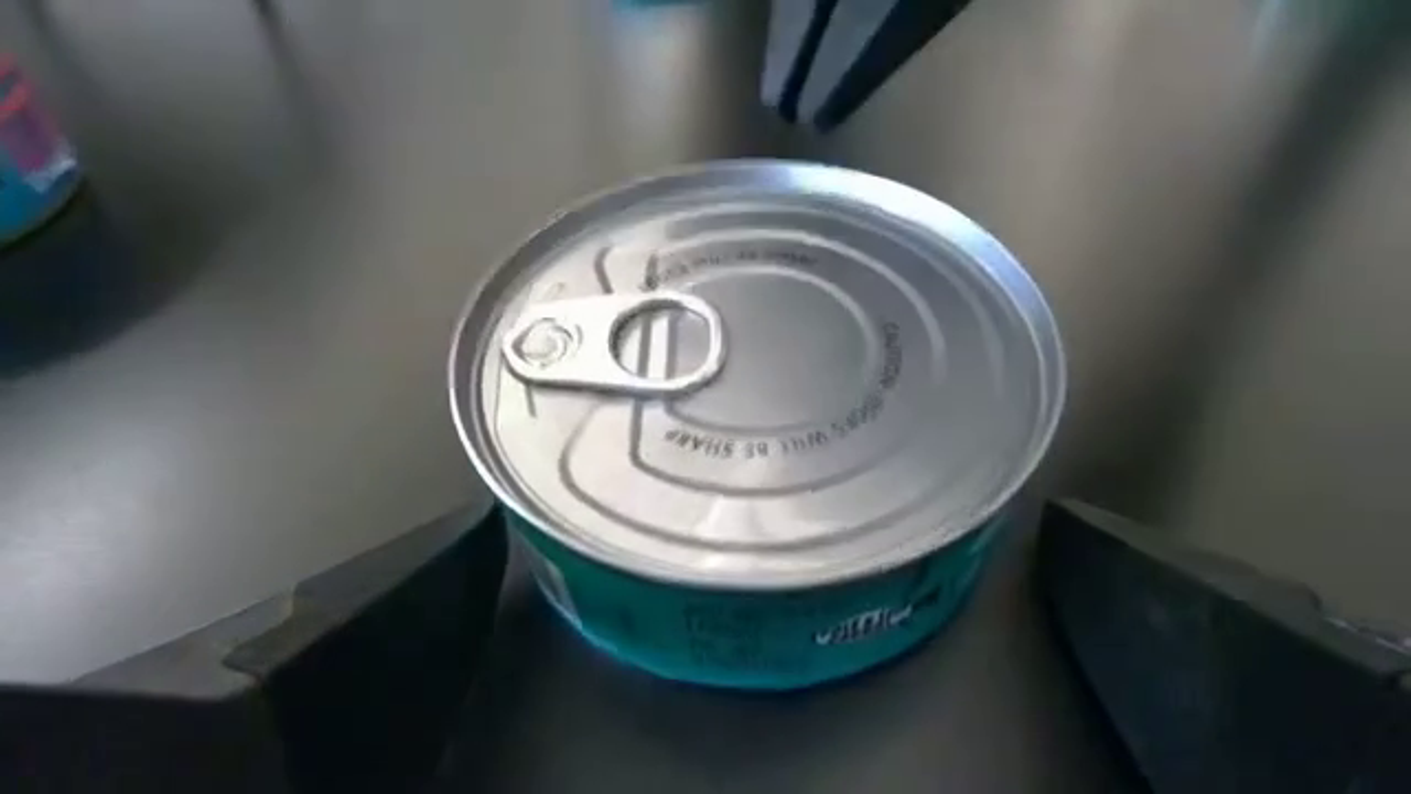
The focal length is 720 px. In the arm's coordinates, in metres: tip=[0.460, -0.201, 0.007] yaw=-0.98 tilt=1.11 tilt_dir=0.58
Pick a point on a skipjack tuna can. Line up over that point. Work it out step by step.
Skipjack tuna can: pixel (757, 351)
Going straight down, the gripper lands at: (777, 528)
Gap right in the picture ~ -0.004 m
Gap up in the picture ~ 0.004 m
Picture right, in the arm's axes = (cos(yaw), sin(yaw)) = (cos(-0.98), sin(-0.98)) = (0.557, -0.830)
Picture up, in the arm's axes = (-sin(yaw), cos(yaw)) = (0.830, 0.557)
Move = gap right * picture right + gap up * picture up = -0.004 * (0.557, -0.830) + 0.004 * (0.830, 0.557) = (0.001, 0.006) m
Target = tip + move = (0.460, -0.201) + (0.001, 0.006) = (0.461, -0.195) m
Length of the move = sqrt(0.001**2 + 0.006**2) = 0.006 m
Lined up before moving (within 0.02 m)? 0.006 < 0.02, so yes
